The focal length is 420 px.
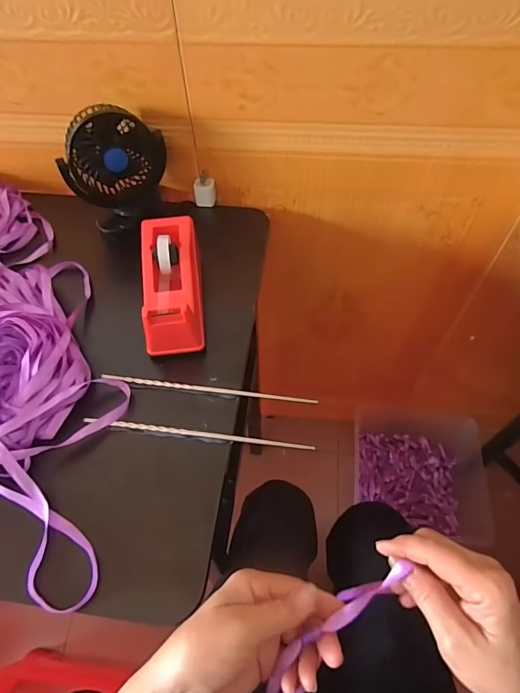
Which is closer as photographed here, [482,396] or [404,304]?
[404,304]

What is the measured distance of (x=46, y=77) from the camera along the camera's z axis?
50.2 centimetres

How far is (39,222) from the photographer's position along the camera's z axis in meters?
0.578

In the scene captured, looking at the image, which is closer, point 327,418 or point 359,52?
point 359,52

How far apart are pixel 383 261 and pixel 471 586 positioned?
52.0cm

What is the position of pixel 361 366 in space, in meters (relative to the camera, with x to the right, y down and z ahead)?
(0.253, 0.050, 1.034)

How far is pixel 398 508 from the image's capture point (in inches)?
40.37

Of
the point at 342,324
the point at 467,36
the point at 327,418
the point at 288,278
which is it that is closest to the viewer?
the point at 467,36

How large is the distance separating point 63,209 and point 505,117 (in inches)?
25.79

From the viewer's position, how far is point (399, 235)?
63.8cm

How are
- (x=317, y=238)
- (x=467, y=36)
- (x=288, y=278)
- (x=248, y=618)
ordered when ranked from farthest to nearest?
(x=288, y=278), (x=317, y=238), (x=467, y=36), (x=248, y=618)

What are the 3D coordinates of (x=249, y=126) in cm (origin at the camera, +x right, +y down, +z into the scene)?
(-1.3, -27.9, 52.7)

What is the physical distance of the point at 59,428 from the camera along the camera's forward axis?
0.398 m

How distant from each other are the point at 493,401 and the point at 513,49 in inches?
32.09

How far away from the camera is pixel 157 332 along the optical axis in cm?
41.5

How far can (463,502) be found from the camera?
1.051 meters

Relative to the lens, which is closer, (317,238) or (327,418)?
(317,238)

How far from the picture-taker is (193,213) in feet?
1.996

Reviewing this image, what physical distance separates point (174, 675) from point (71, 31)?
2.015 ft

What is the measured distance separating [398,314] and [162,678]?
701 millimetres

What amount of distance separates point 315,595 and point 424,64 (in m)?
0.531

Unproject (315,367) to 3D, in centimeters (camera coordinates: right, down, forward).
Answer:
(14.1, 5.4, 105.8)

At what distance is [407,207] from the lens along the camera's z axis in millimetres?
591
